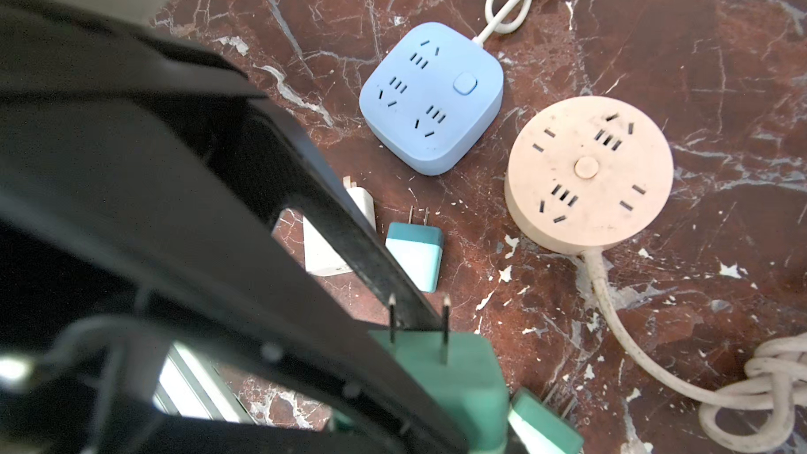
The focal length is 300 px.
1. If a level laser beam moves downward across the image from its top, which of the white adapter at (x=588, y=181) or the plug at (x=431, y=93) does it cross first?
the plug
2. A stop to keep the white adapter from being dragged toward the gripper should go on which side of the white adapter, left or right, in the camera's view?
left
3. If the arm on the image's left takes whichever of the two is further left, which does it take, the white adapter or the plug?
the plug
